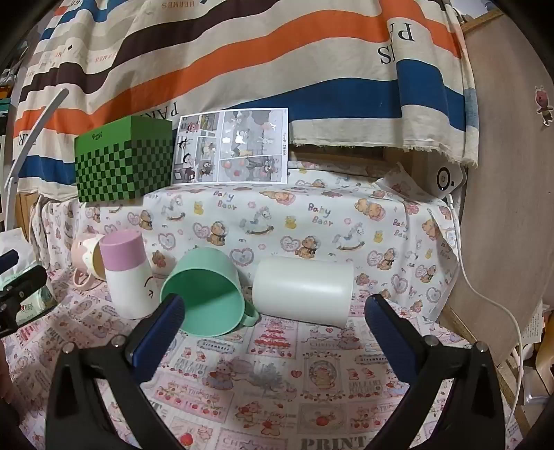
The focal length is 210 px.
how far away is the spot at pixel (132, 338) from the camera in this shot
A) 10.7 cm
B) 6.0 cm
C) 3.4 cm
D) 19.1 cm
B)
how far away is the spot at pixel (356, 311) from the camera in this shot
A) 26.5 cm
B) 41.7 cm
A)
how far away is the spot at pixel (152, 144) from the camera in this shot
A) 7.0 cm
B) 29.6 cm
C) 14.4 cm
B)
